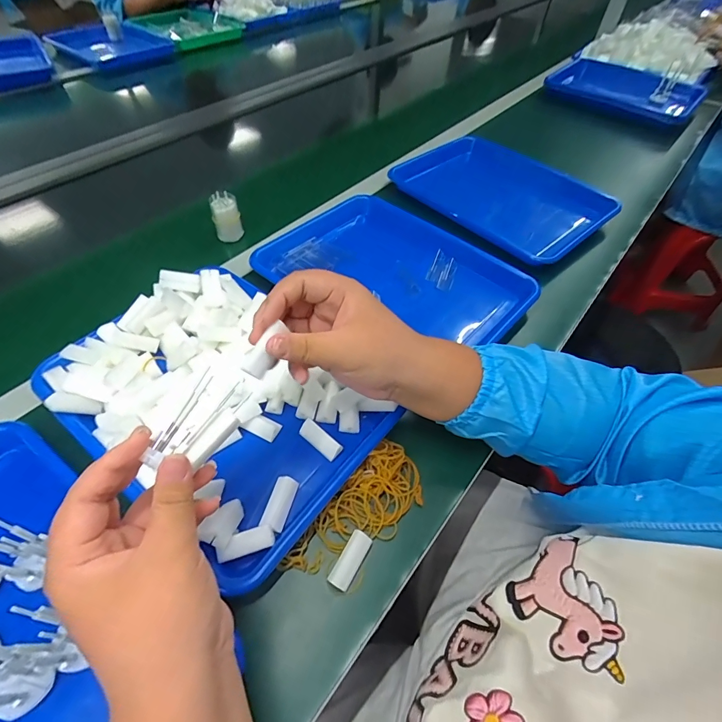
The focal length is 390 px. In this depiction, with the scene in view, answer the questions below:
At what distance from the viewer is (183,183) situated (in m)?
1.79

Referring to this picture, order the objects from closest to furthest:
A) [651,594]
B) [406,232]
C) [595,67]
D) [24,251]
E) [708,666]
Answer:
[708,666] → [651,594] → [406,232] → [595,67] → [24,251]

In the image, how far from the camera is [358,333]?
0.30 metres

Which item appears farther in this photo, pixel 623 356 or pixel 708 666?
pixel 623 356

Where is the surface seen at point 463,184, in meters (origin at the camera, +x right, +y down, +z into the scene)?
(0.209, -0.360, 0.800)

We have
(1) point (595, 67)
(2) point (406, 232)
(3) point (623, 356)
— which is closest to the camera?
(2) point (406, 232)

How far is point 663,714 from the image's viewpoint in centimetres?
18.7

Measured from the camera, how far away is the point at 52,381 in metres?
0.40

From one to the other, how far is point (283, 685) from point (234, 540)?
0.11 meters

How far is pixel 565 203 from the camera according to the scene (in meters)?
0.71

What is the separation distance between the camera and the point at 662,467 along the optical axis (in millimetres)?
300

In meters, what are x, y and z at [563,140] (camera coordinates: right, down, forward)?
(0.456, -0.497, 0.883)

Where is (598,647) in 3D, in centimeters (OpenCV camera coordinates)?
(13.9, 16.8, 22.9)

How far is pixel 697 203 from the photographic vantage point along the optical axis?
1132mm

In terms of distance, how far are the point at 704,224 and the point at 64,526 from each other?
1.62 meters

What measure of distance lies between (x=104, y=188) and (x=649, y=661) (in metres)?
2.24

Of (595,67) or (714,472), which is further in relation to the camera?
(595,67)

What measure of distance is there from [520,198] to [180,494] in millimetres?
780

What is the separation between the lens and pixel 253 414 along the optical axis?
0.40m

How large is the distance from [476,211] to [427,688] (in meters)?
0.80

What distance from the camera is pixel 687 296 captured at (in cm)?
137.6

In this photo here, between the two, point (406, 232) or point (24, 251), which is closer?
point (406, 232)

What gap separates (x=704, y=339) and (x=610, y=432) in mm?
1448
